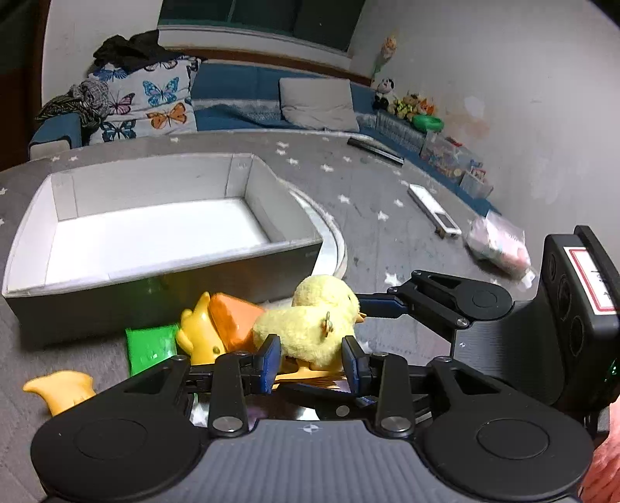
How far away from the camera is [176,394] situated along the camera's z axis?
6.9 centimetres

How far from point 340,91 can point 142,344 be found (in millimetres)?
2260

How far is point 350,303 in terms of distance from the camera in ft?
0.597

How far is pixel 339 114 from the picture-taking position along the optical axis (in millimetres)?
1931

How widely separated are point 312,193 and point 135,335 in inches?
13.87

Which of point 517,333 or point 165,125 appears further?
point 165,125

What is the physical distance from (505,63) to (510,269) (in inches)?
81.75

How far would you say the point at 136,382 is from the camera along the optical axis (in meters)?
0.070

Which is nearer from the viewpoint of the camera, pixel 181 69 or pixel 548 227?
pixel 181 69

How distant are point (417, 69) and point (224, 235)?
2584mm

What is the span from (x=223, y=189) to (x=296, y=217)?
141mm

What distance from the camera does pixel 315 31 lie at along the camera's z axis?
7.034 ft

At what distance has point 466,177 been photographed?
5.629 ft

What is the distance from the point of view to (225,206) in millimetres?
370

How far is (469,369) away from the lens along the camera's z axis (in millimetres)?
83

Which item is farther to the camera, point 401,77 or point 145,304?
point 401,77

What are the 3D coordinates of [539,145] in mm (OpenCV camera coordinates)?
(1582, -887, 1389)

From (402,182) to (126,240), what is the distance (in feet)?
1.867

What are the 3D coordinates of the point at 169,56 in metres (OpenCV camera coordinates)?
(-0.800, -1.208, 1.118)

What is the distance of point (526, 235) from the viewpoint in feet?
5.452

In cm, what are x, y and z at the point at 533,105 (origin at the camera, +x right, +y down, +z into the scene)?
(155.4, -117.4, 131.1)

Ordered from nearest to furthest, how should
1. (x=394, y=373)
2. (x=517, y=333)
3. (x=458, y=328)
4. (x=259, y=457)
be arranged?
1. (x=259, y=457)
2. (x=394, y=373)
3. (x=517, y=333)
4. (x=458, y=328)

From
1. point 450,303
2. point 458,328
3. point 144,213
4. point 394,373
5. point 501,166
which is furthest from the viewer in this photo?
point 501,166
